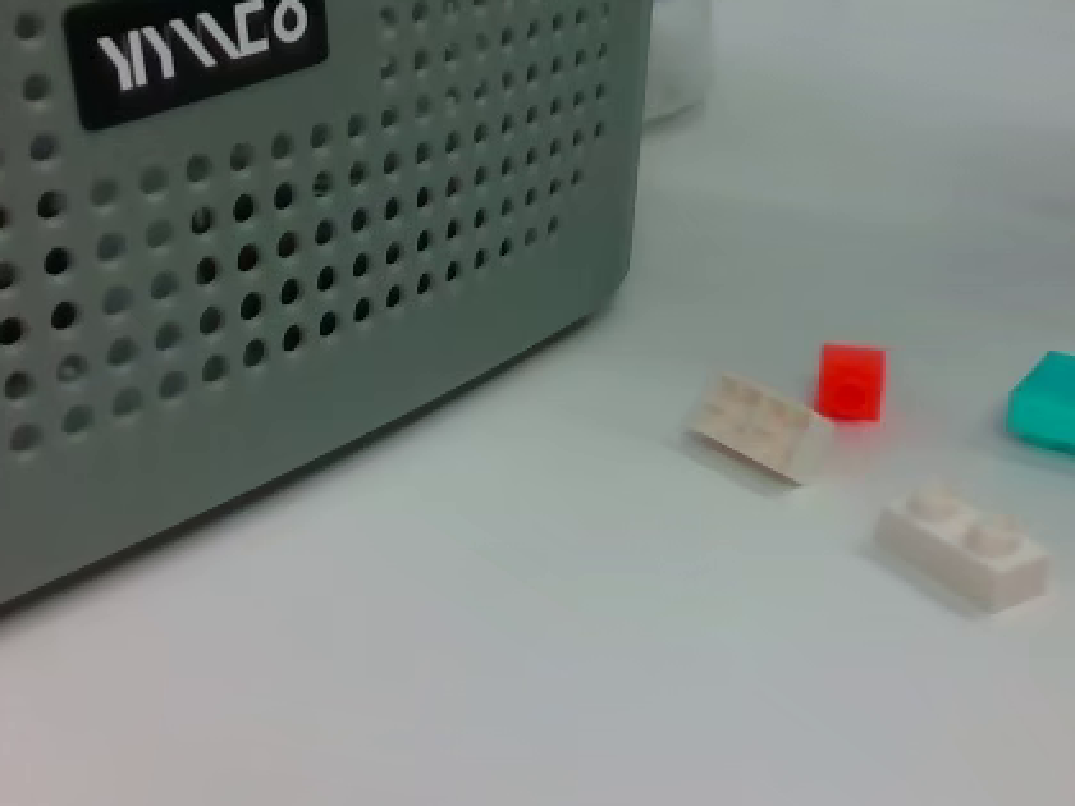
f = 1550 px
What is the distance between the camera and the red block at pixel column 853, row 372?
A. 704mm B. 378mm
B
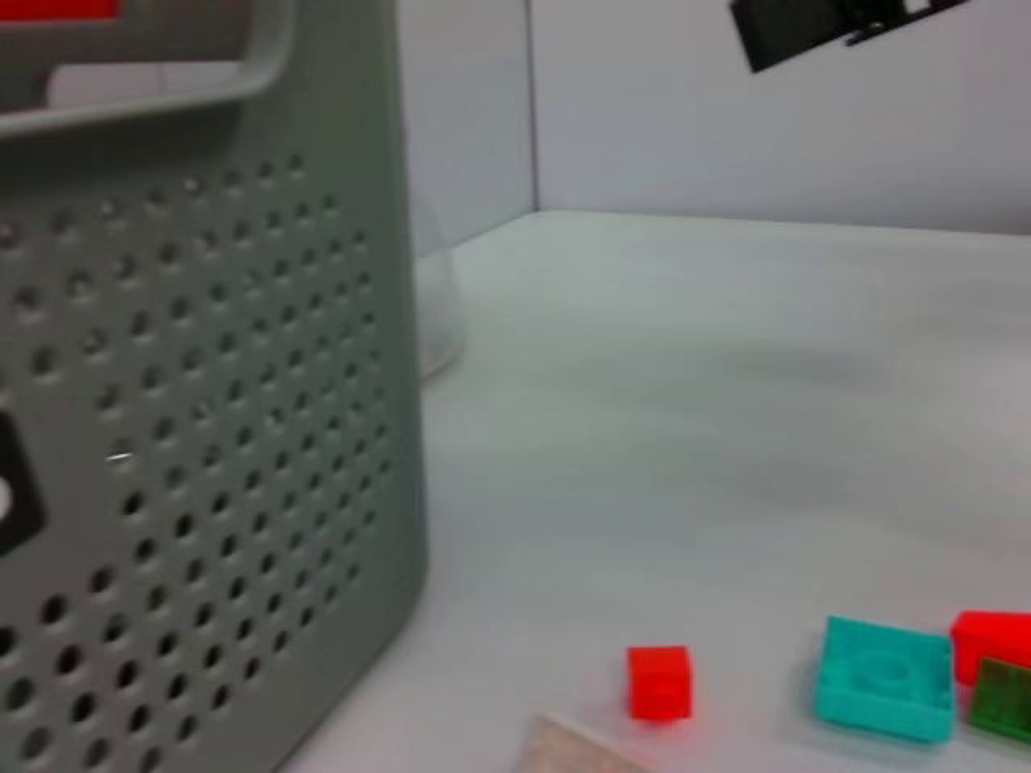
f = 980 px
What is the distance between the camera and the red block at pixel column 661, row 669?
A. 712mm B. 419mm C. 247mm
C
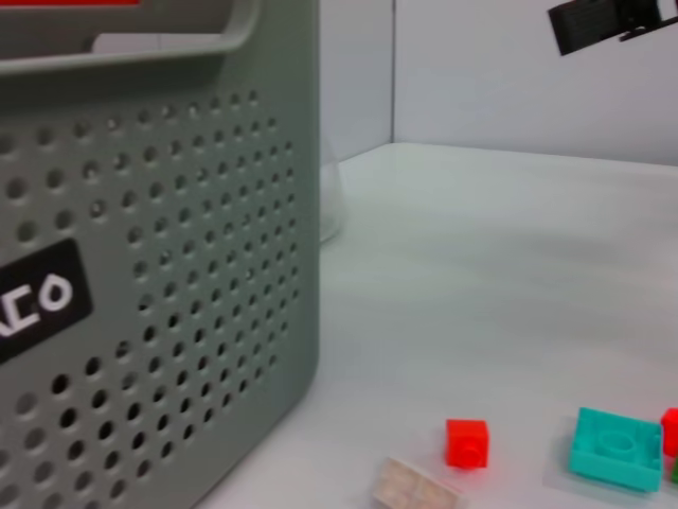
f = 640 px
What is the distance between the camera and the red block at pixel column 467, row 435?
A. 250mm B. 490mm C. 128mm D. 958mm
A
